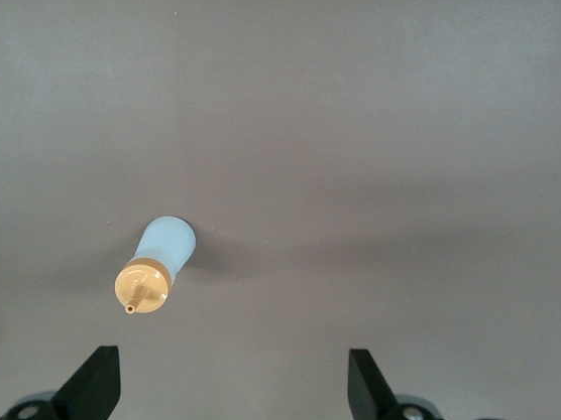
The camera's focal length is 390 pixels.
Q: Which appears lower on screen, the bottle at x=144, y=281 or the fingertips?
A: The fingertips.
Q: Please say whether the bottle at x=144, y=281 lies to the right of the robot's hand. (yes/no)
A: No.
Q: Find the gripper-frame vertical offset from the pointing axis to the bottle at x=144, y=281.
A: Down by 3.0 centimetres.
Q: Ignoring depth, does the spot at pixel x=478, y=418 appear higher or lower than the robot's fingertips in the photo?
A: Lower.
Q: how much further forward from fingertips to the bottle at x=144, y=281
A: 21.5 centimetres.
